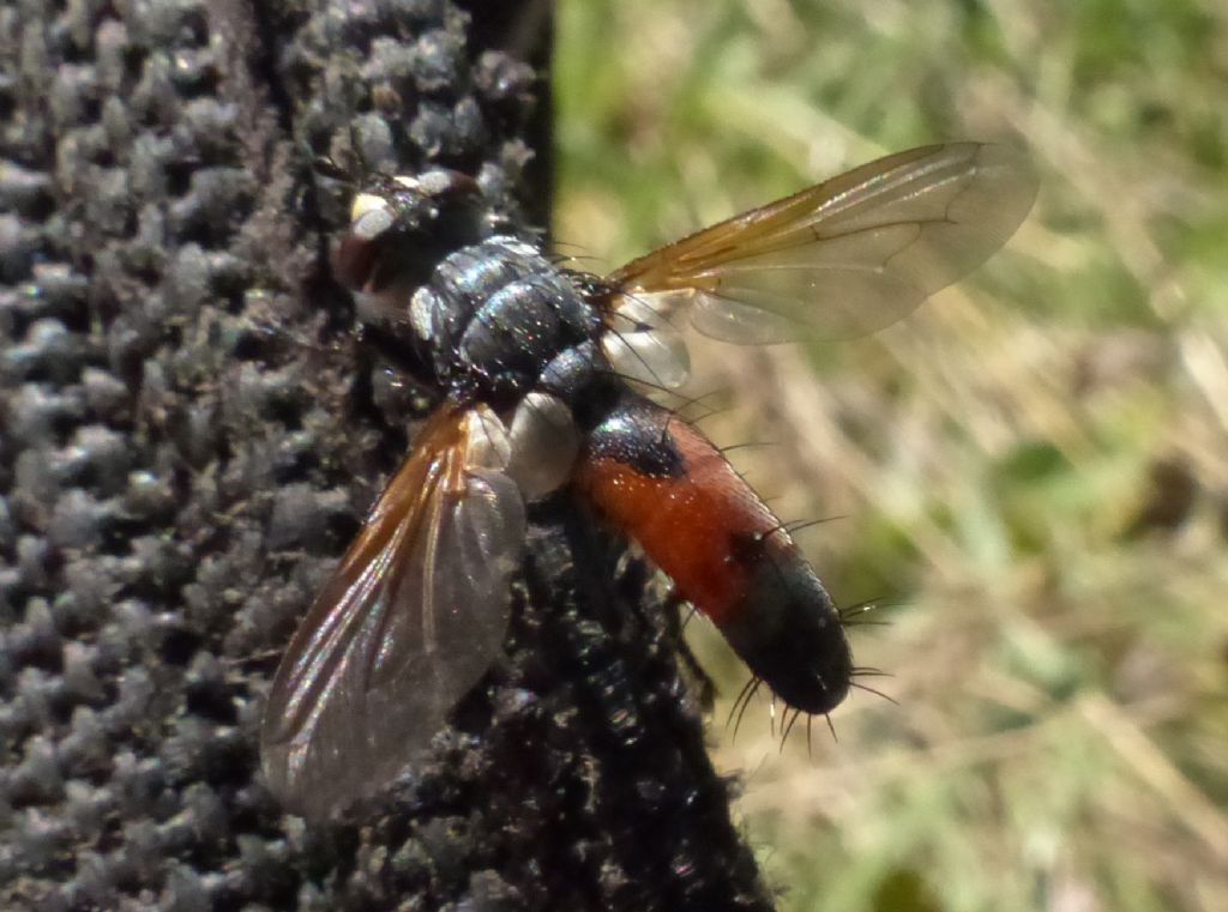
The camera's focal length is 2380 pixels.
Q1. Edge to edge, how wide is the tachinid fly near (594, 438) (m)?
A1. 0.014 m

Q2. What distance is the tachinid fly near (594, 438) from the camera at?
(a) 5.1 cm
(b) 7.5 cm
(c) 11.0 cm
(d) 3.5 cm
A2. (d)

